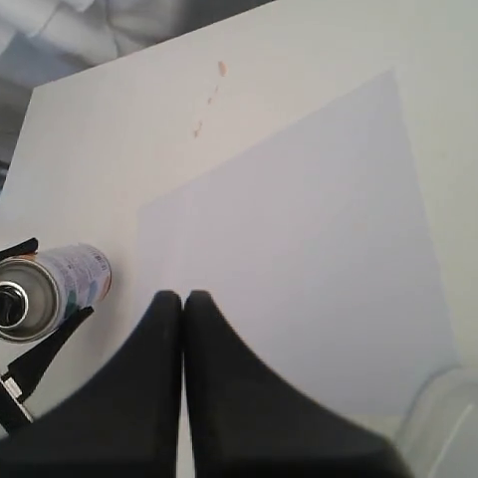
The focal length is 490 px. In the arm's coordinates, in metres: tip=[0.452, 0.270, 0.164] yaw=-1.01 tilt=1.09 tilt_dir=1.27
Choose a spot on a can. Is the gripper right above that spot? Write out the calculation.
Can: at (29, 294)
Going straight down, the gripper lands at: (470, 389)
Gap right in the image ≈ -0.199 m
Gap up in the image ≈ 0.057 m
Image right, in the arm's axes = (cos(yaw), sin(yaw)) = (cos(-1.01), sin(-1.01)) = (0.532, -0.847)
Image up, in the arm's axes = (-sin(yaw), cos(yaw)) = (0.847, 0.532)
Move = gap right × image right + gap up × image up = -0.199 × (0.532, -0.847) + 0.057 × (0.847, 0.532) = (-0.058, 0.199) m
New position = tip + move = (0.452, 0.270) + (-0.058, 0.199) = (0.394, 0.469) m
Distance to move = √((-0.058)² + 0.199²) = 0.207 m
Lined up (within 0.02 m)? 0.207 ≥ 0.02, so no
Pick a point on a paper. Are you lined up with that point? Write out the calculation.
Paper: at (303, 234)
Going straight down, the gripper lands at: (470, 389)
Gap right in the image ≈ -0.083 m
Gap up in the image ≈ 0.098 m
Image right, in the arm's axes = (cos(yaw), sin(yaw)) = (cos(-1.01), sin(-1.01)) = (0.532, -0.847)
Image up, in the arm's axes = (-sin(yaw), cos(yaw)) = (0.847, 0.532)
Move = gap right × image right + gap up × image up = -0.083 × (0.532, -0.847) + 0.098 × (0.847, 0.532) = (0.039, 0.122) m
New position = tip + move = (0.452, 0.270) + (0.039, 0.122) = (0.491, 0.392) m
Distance to move = √(0.039² + 0.122²) = 0.128 m
Lined up (within 0.02 m)? 0.128 ≥ 0.02, so no
